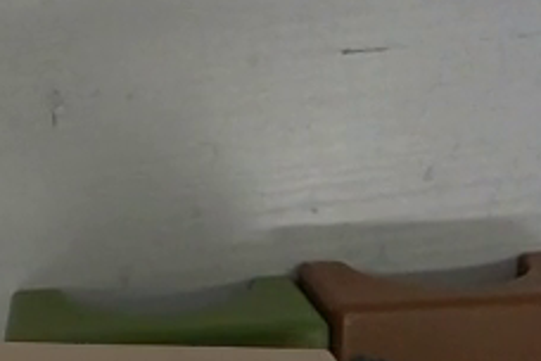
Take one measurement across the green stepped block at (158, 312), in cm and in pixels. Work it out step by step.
Physical size ≈ 5.7 cm
Opposite edges: (10, 312), (316, 312)
Size in pixels = 316 - 10 = 306 px
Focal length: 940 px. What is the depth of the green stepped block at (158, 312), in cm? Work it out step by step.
Distance from the camera = focal length × physical size / size in pixels = 940 × 5.7 / 306 = 17.5 cm
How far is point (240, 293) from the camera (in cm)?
19.0
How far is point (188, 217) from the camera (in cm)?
18.9
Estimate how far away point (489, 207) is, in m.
0.195
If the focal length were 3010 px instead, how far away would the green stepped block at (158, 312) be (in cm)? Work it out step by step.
Distance from the camera = focal length × physical size / size in pixels = 3010 × 5.7 / 306 = 56.1 cm
